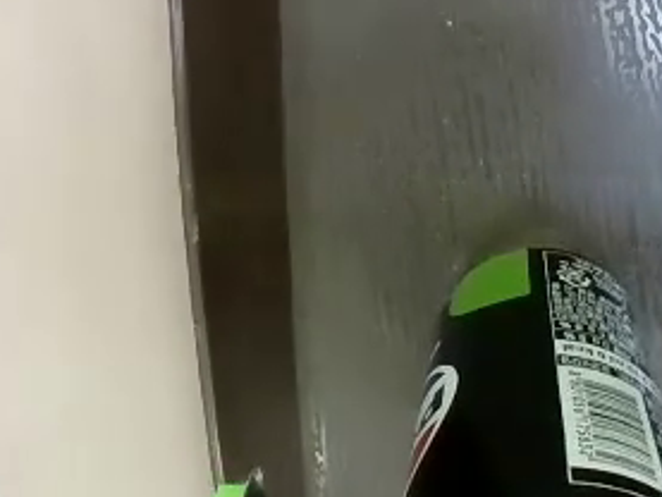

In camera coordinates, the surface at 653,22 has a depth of 18.6 centimeters.
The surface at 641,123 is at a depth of 19.5 centimeters.
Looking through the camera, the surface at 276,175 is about 21.4 centimeters away.
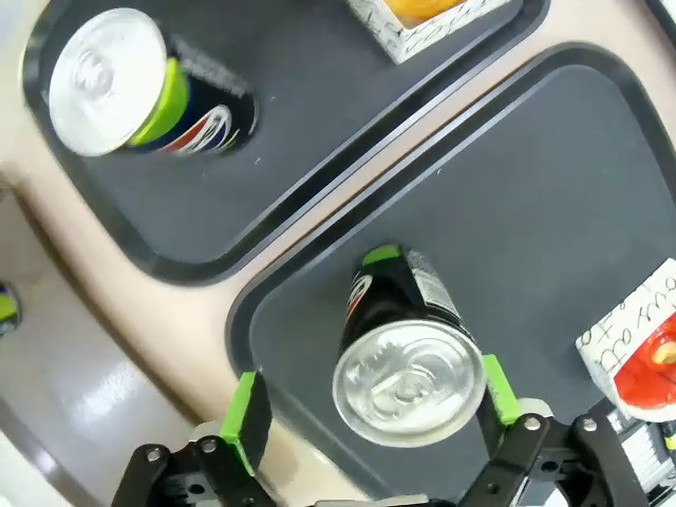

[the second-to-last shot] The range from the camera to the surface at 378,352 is 22.8 centimeters.
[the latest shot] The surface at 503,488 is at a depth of 6.7 centimeters.
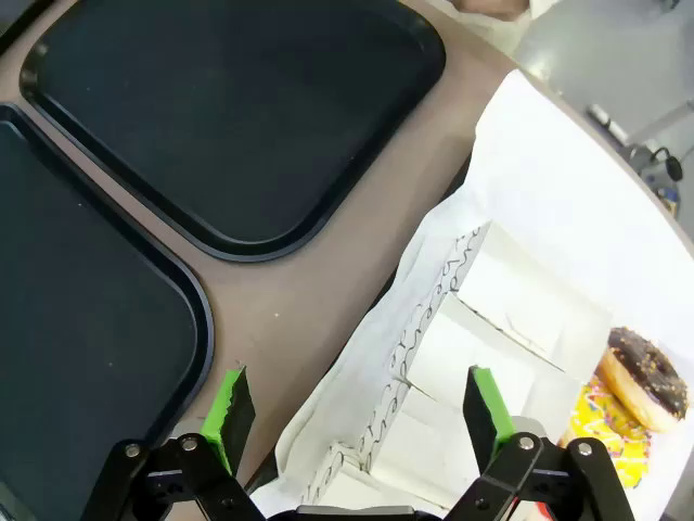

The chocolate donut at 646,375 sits 19.4 centimeters from the camera.
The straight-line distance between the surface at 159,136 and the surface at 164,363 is 16.1 centimeters.
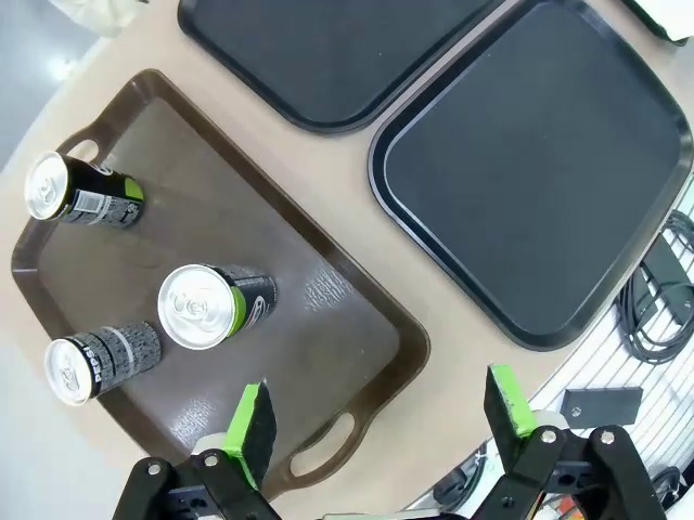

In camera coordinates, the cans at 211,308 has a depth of 22.4 centimeters.
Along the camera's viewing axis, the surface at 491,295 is 33.4 centimeters out.
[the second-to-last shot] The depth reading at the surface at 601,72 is 137.0 centimeters.
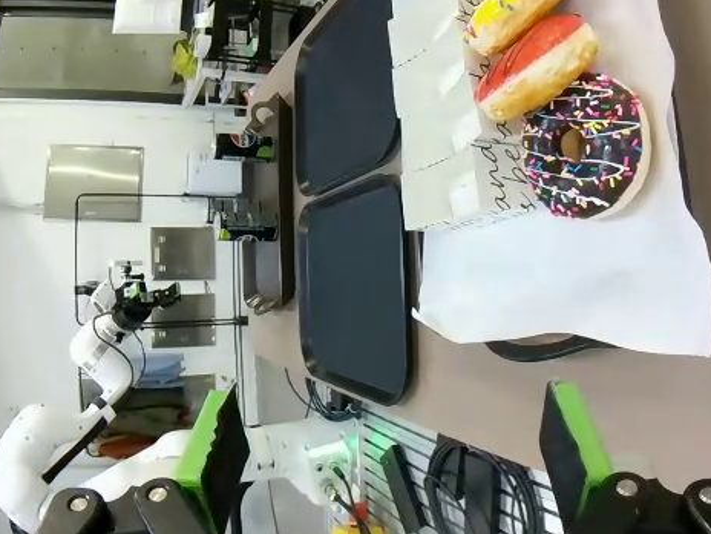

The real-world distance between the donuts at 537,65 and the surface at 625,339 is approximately 17.2 centimeters.
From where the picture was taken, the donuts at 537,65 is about 30.0 centimeters away.
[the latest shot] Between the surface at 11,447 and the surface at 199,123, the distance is 356.9 centimeters.
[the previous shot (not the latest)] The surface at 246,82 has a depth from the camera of 33.2 centimeters.
